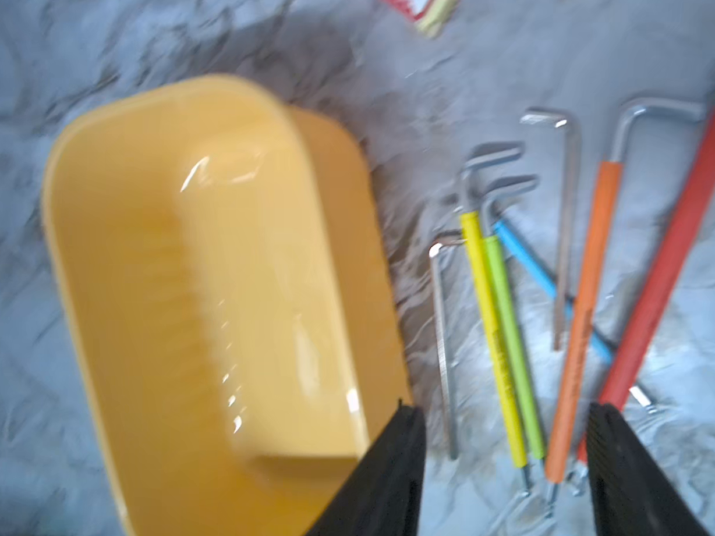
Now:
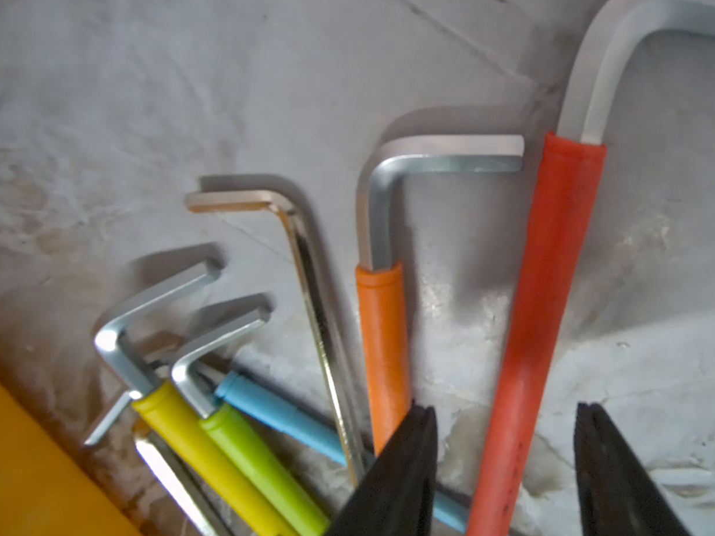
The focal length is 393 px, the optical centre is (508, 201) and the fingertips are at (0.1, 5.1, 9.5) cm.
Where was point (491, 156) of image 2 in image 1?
[686, 111]
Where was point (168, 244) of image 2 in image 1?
[497, 139]
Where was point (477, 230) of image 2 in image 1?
[664, 156]
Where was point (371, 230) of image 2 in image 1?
[614, 139]
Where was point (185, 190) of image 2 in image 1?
[518, 112]
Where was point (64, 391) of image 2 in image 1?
[397, 218]
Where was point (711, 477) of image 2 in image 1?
out of view
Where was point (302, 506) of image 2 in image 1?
[511, 319]
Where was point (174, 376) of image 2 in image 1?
[483, 206]
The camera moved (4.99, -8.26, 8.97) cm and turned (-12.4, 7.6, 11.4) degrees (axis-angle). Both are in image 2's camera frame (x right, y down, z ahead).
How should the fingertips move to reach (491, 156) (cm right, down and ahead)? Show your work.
Match in image 1: (686, 111)
Lens distortion: small
Corrected for the turn = (686, 111) rotated by (12.4, -7.6, -11.4) degrees = (608, -8)
Parallax in y = -8 - 156 = -164 px
Pixels from centre = -8 - 201 = -209 px
Depth = (focal length × move down - pixels from centre × move ahead) / parallax = (393 × (-8.26) - (-209) × 8.97) / (-164) = (-3246.18 - (-1874.73)) / (-164) = -1371.45 / (-164) = 8.4 cm
Right of the camera = (x - centre x) × depth / focal length = (491 - 508) × 8.4 / 393 = -0.4 cm
Down from the camera = (y - centre y) × depth / focal length = (156 - 201) × 8.4 / 393 = -1.0 cm
Offset = (right, down, depth) - fingertips = (-0.4, -1.0, 8.4) - (0.1, 5.1, 9.5) = (-0.5, -6.1, -1.1) cm
If I closed now, would that point be between the fingertips? no
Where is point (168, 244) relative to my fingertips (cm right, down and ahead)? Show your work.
Match in image 1: (497, 139)
Lens distortion: small
Corrected for the turn = (497, 139) rotated by (12.4, -7.6, -11.4) degrees = (420, 55)
Parallax in x = 420 - 168 = 252 px
Pixels from centre = 420 - 508 = -88 px
Depth = (focal length × move right - pixels from centre × move ahead) / parallax = (393 × 4.99 - (-88) × 8.97) / 252 = (1961.07 - (-789.36)) / 252 = 2750.43 / 252 = 10.9 cm
Right of the camera = (x - centre x) × depth / focal length = (168 - 508) × 10.9 / 393 = -9.4 cm
Down from the camera = (y - centre y) × depth / focal length = (244 - 201) × 10.9 / 393 = 1.2 cm
Offset = (right, down, depth) - fingertips = (-9.4, 1.2, 10.9) - (0.1, 5.1, 9.5) = (-9.5, -3.9, 1.4) cm
If I closed now, would that point be between the fingertips? no
